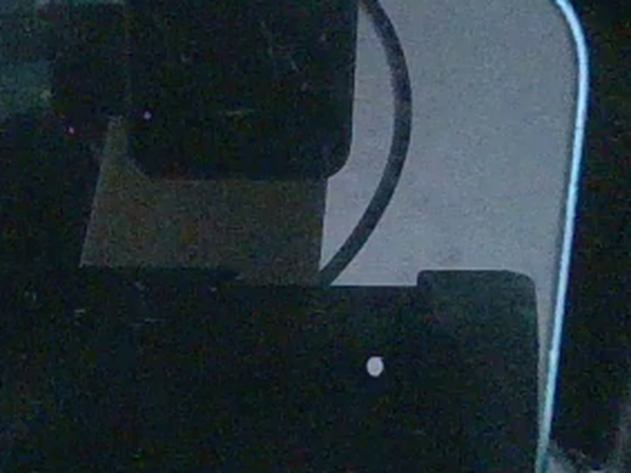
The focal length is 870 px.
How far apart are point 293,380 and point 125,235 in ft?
0.071

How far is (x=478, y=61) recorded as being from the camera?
3.39 inches

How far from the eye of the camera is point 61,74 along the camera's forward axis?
8.0 centimetres

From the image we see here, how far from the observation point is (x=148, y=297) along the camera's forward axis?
0.084 meters

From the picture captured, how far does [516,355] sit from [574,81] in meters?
0.027

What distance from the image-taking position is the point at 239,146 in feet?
0.272

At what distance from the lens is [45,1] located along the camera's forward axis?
7.9 centimetres

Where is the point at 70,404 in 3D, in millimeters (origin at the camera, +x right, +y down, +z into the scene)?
(-24, 17, 84)

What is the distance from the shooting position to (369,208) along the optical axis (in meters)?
0.085

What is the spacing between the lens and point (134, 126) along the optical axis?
0.081 metres

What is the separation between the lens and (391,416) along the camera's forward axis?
0.089 metres

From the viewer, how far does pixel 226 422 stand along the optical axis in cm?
8.7

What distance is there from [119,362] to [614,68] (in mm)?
61

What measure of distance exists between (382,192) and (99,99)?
0.029 metres

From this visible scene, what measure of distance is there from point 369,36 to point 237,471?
0.044 meters

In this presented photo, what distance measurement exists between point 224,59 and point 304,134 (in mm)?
11

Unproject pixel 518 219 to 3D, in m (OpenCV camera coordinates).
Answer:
(0.019, -0.002, 0.089)

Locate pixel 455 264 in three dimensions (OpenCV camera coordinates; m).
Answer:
(0.013, 0.003, 0.088)
